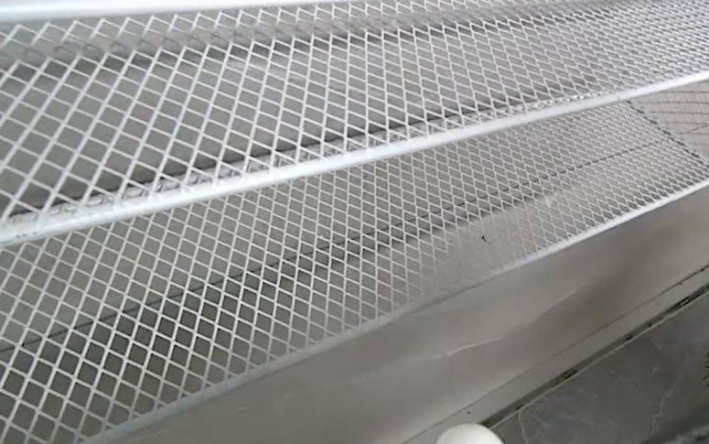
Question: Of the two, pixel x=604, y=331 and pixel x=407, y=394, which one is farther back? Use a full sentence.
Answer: Comparing how far pixel x=604, y=331 and pixel x=407, y=394 are from the camera, the farther is pixel x=604, y=331.

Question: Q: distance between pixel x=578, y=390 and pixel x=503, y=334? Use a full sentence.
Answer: In the real scene, pixel x=578, y=390 and pixel x=503, y=334 are separated by 11.0 centimetres, point to point.

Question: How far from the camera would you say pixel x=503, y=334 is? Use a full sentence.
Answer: Pixel x=503, y=334 has a depth from the camera of 55.3 centimetres.

